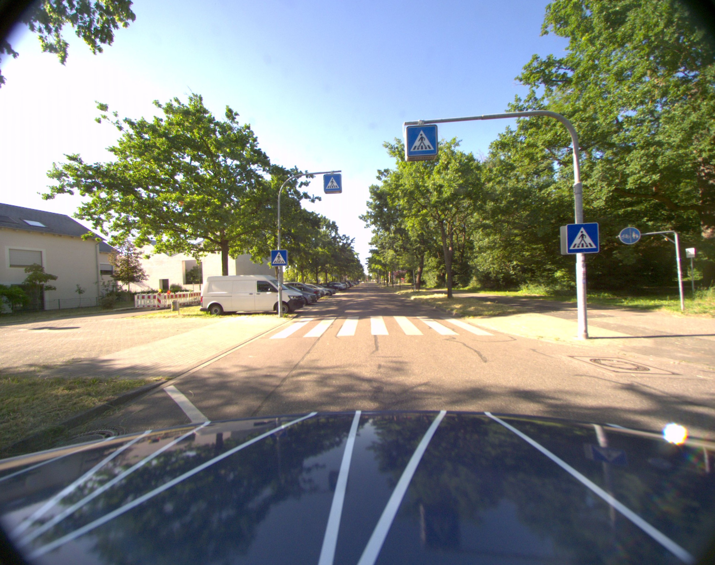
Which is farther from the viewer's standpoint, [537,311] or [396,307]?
[396,307]

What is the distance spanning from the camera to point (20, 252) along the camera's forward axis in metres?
20.8

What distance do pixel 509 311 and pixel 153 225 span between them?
17.9 meters

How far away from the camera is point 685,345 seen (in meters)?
5.91

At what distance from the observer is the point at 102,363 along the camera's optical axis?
19.2ft

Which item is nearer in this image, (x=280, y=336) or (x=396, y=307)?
(x=280, y=336)

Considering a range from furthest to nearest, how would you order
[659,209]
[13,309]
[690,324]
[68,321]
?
[13,309], [659,209], [68,321], [690,324]

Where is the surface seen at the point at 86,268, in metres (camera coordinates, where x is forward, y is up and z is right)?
(24.88, 1.62, -26.96)

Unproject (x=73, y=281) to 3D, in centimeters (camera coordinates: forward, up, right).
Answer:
(2387, 36, -2713)

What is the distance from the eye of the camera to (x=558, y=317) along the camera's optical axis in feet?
32.6

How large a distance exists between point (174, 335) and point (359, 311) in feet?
27.2

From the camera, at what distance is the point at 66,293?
2336 cm

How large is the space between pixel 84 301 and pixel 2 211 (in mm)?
9409

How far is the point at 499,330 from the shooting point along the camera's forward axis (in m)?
8.36

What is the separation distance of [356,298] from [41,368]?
19.7m

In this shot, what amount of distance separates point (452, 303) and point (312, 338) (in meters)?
11.2

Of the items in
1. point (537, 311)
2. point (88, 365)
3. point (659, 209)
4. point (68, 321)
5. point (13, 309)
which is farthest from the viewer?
point (13, 309)

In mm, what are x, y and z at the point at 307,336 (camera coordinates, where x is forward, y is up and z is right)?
(7953, -1636, -1614)

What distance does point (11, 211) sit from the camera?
22597 mm

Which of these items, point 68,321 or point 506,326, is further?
point 68,321

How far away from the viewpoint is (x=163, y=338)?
8.46 metres

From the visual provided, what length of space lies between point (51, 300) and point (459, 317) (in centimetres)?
3382

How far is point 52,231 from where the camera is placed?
22.6 m
